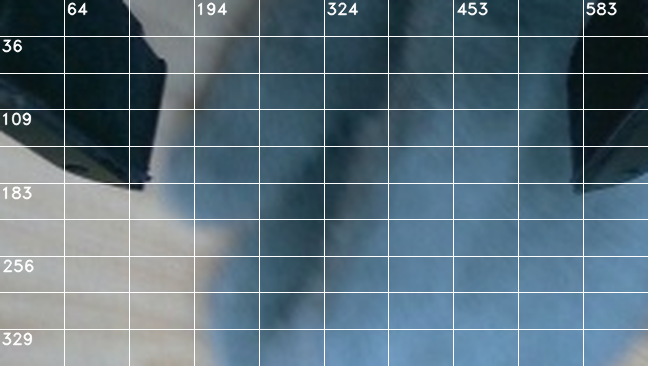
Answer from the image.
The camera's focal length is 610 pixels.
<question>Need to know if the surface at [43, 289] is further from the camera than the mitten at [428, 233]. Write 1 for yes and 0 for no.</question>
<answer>1</answer>
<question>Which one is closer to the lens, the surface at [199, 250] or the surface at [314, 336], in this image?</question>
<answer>surface at [314, 336]</answer>
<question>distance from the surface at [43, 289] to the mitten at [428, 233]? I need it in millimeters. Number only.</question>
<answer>132</answer>
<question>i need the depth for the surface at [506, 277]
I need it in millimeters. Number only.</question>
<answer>126</answer>
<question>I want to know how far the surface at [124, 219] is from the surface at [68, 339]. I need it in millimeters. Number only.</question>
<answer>51</answer>
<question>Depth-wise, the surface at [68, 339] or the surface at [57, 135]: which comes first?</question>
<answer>surface at [57, 135]</answer>
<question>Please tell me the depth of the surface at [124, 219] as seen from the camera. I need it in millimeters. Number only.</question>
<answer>184</answer>
